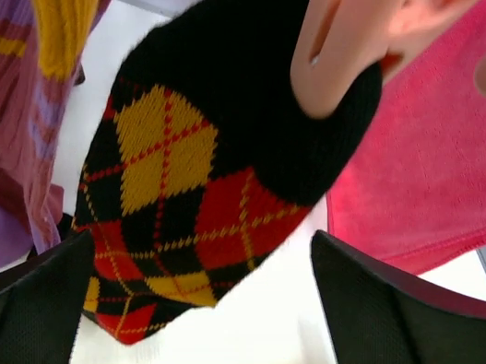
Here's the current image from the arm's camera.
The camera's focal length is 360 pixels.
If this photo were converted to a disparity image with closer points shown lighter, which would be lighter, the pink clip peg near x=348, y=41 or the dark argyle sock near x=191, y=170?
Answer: The pink clip peg.
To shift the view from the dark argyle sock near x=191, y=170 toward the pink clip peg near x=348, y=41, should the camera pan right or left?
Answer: Right.
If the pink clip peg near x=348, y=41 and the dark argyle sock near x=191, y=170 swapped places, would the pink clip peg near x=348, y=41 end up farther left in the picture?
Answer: Yes.
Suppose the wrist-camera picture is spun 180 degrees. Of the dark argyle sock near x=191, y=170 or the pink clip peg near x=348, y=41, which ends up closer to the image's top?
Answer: The dark argyle sock.
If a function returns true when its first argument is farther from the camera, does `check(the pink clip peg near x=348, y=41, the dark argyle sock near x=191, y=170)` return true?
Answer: No.
